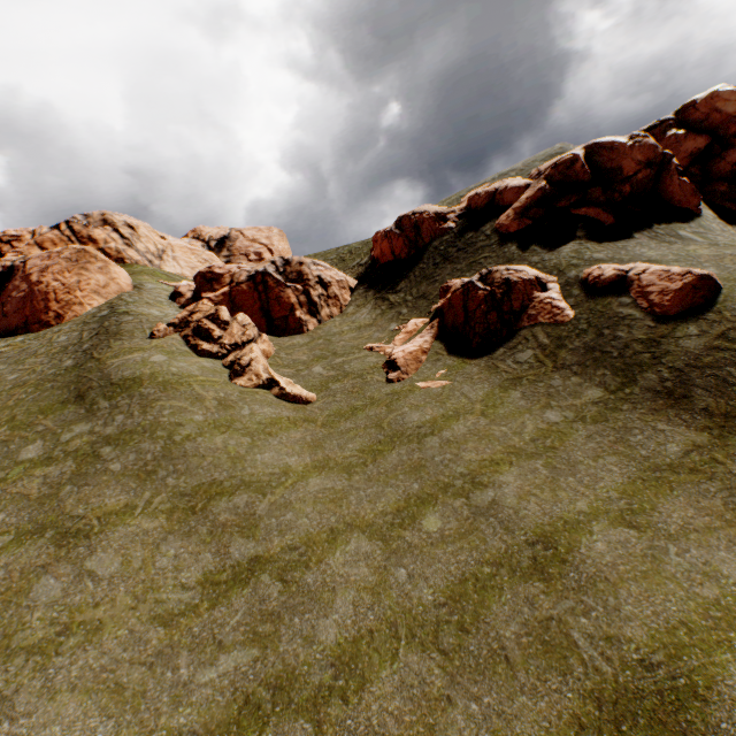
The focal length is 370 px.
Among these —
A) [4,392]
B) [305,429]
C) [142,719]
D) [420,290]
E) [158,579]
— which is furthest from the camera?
[420,290]

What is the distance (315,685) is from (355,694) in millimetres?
931

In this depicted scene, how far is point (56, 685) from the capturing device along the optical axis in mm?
8328

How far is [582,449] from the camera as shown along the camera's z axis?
1253 centimetres

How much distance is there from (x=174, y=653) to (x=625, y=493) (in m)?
12.8

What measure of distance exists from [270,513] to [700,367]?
15903mm

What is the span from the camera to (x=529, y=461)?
12.6 m

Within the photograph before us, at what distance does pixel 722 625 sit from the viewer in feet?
25.1

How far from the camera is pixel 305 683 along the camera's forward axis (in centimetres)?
827

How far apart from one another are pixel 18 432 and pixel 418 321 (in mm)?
20337

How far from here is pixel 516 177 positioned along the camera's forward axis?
92.5 ft

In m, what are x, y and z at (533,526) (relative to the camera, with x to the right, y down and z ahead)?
(4.62, 4.43, 10.31)

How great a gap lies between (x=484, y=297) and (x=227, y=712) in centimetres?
1884

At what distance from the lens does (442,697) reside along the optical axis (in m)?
7.76

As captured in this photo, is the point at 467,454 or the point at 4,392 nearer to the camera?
the point at 467,454

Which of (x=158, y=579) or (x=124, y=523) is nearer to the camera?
(x=158, y=579)

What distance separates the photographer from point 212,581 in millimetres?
10500

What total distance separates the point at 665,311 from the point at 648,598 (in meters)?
11.8

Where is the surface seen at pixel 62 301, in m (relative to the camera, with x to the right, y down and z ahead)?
(-20.81, -4.51, 25.08)

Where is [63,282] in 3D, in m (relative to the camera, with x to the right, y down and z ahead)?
(-21.14, -5.95, 25.58)

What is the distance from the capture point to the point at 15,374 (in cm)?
1948

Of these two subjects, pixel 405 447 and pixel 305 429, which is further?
pixel 305 429

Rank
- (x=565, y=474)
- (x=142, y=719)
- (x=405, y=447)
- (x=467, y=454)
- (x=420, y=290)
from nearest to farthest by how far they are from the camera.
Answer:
(x=142, y=719)
(x=565, y=474)
(x=467, y=454)
(x=405, y=447)
(x=420, y=290)
